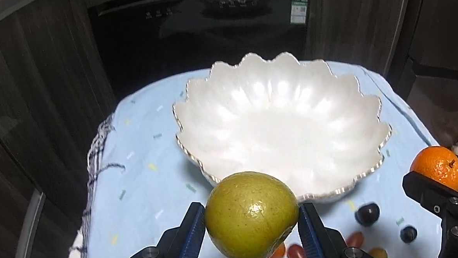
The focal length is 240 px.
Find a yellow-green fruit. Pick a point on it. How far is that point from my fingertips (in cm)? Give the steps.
Where the fingertips would meet: pixel (250, 209), depth ≈ 13.1 cm
Yellow-green fruit: pixel (250, 213), depth ≈ 10.0 cm
Ahead = object depth - fingertip depth = 10.0 - 13.1 = -3.1 cm
Right of the fingertips ≈ 0.0 cm
Down from the fingertips ≈ -0.6 cm
Straight-line distance = √(ahead² + right² + down²) = √((-3.1)² + 0.0² + (-0.6)²) = 3.2 cm
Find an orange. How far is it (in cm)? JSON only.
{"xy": [436, 162], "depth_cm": 12.4}
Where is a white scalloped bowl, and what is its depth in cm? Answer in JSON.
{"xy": [283, 118], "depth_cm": 36.7}
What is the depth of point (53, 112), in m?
0.40
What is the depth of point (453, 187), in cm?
11.3
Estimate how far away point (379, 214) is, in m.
0.24
